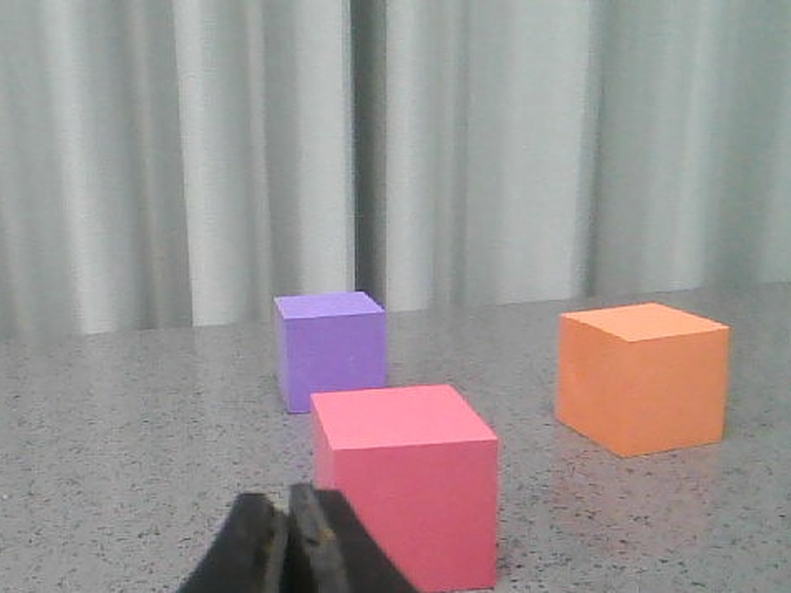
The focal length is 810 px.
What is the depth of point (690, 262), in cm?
76.3
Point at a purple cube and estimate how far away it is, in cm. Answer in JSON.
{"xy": [329, 332], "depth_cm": 48.0}
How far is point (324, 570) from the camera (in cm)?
9.4
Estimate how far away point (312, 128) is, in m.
0.693
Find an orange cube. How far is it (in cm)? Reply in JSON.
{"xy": [642, 380], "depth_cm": 40.3}
